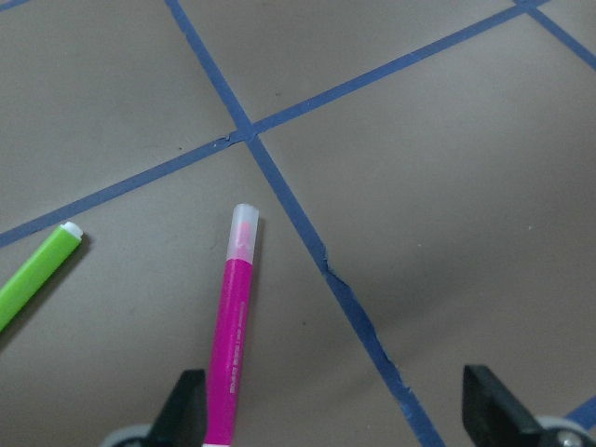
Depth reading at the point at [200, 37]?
343 millimeters
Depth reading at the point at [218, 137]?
296 millimeters
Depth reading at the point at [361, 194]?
268 millimeters
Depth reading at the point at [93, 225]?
272 millimeters
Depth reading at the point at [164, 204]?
275 millimeters
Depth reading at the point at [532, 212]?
254 millimeters
